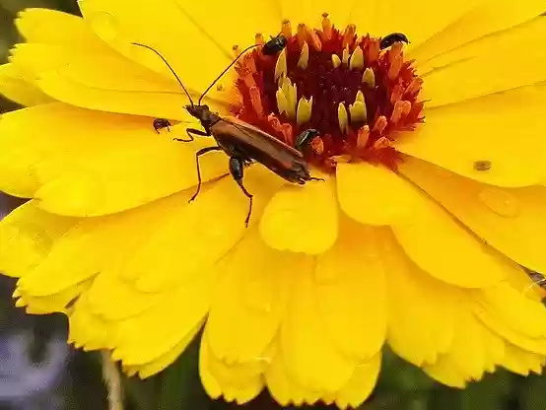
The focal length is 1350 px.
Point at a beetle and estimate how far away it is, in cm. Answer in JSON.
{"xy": [243, 135], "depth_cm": 9.9}
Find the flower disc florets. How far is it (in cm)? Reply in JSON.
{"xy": [331, 94], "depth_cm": 11.4}
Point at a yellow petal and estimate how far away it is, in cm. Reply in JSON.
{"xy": [521, 138], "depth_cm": 10.3}
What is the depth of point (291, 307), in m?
0.10
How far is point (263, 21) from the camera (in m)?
0.12
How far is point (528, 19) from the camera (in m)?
0.11
